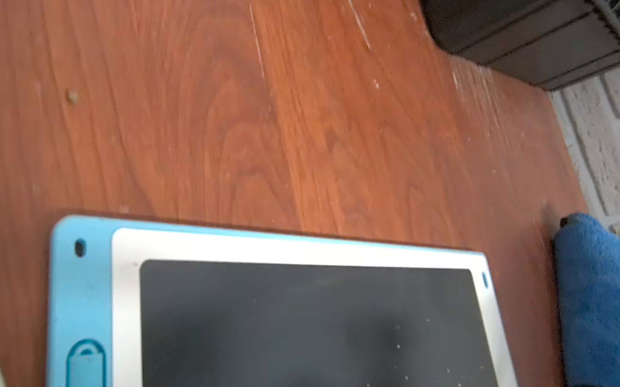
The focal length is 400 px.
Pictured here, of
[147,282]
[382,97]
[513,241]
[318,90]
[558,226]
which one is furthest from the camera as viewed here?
[558,226]

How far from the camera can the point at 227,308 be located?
0.451 feet

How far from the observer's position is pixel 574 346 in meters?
0.362

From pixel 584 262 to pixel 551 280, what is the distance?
30mm

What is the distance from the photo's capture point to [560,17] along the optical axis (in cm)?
35.3

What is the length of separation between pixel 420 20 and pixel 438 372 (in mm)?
262

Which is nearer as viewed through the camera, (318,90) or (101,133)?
(101,133)

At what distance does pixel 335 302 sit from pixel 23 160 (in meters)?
0.132

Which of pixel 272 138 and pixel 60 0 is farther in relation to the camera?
pixel 272 138

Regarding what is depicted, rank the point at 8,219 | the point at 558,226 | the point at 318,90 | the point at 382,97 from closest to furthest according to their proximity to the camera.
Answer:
the point at 8,219 → the point at 318,90 → the point at 382,97 → the point at 558,226

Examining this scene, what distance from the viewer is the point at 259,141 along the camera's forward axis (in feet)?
0.582

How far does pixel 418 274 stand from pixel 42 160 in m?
0.198

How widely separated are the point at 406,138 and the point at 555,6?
15.0cm

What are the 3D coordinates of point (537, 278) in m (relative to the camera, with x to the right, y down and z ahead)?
(0.190, 0.070, 0.383)

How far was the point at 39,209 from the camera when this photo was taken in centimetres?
10.1

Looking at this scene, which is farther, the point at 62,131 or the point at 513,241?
the point at 513,241

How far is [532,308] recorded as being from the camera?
1.154 ft

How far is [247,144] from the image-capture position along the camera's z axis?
17.1cm

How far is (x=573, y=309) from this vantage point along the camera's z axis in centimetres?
38.2

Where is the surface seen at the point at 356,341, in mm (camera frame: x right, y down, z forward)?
(19, 62, 183)

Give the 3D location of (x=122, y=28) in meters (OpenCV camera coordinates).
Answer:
(-0.070, -0.057, 0.140)

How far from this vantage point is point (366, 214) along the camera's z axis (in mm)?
222

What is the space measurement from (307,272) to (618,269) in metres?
0.346
